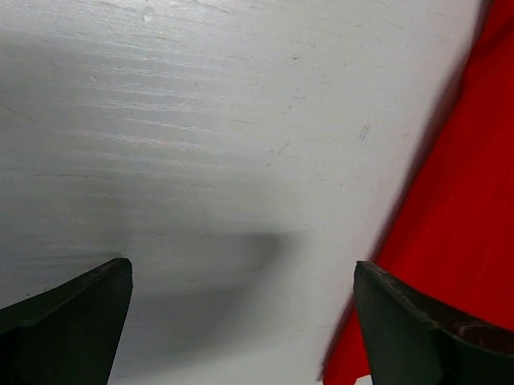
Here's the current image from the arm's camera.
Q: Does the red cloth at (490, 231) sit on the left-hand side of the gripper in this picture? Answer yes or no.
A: no
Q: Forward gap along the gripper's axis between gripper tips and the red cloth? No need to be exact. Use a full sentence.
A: Ignoring sideways offset, the red cloth is ahead of the fingertips along the gripper's axis by 3 inches.
